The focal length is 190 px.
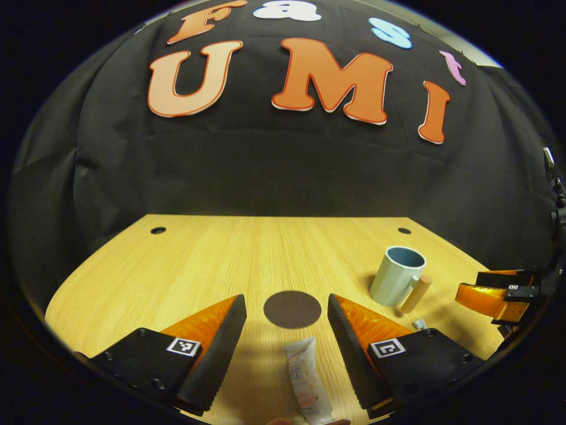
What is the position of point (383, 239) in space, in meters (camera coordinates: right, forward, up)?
(0.295, 0.493, -0.088)

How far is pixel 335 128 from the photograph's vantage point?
0.469 m

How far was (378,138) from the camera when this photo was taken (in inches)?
19.44

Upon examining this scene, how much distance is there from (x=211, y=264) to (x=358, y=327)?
32.4 cm

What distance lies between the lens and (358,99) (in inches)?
16.23

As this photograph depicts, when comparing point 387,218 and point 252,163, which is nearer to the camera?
point 252,163

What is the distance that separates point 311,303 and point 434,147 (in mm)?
728

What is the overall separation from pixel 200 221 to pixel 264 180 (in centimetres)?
24.2

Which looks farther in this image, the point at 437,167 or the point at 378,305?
the point at 437,167

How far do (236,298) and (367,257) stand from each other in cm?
36.2

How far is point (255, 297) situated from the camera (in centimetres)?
27.2

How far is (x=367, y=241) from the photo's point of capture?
476 millimetres

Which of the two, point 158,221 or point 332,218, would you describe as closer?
point 158,221

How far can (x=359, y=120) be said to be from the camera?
1.494 ft

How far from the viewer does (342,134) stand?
480 millimetres

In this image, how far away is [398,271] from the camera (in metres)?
0.222

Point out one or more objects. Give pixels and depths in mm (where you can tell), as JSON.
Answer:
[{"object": "coaster", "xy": [292, 309], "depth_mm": 249}, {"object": "desk", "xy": [194, 266], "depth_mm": 330}, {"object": "toothpaste", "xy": [308, 381]}]

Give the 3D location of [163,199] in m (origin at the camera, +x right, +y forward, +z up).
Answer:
(-0.396, 0.535, 0.052)
